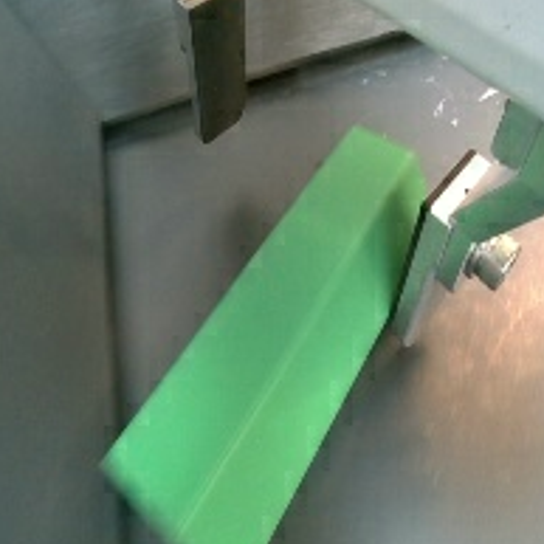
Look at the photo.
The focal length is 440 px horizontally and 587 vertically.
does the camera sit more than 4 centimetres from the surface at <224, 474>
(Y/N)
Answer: Y.
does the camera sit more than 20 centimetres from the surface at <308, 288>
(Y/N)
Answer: N.
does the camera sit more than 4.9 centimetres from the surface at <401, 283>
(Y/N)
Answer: Y.
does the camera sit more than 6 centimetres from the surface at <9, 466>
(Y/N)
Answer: Y.
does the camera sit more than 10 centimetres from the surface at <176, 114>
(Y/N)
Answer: Y.
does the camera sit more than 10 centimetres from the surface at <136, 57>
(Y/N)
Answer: Y.
